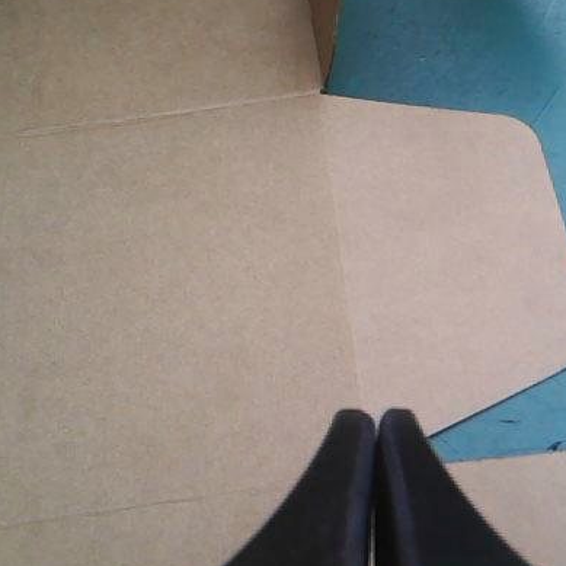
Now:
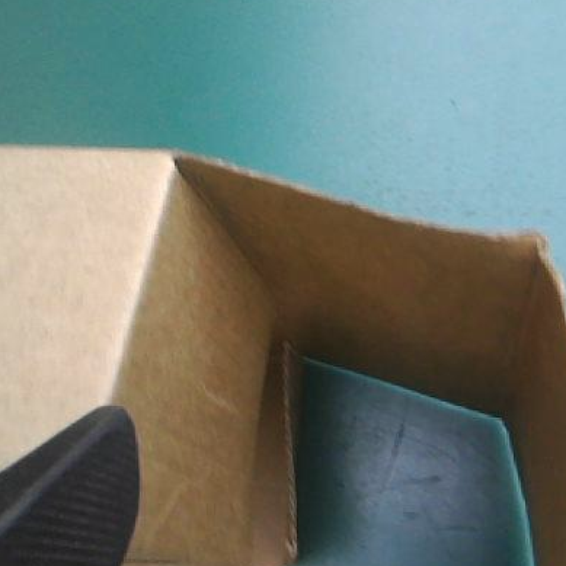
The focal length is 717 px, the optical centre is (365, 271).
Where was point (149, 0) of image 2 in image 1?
out of view
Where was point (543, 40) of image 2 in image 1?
out of view
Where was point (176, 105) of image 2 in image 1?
out of view
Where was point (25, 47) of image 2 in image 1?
out of view
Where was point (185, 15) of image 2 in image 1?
out of view
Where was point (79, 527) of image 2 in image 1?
on the gripper
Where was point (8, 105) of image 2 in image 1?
out of view
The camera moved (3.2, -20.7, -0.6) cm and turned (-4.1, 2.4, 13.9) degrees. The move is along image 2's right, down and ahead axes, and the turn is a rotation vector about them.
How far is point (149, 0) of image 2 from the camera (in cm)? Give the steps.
In image 1: out of view, so can't triangulate
Estimated depth: about 45.8 cm
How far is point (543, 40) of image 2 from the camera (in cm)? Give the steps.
In image 1: out of view, so can't triangulate
Estimated depth: about 42.0 cm
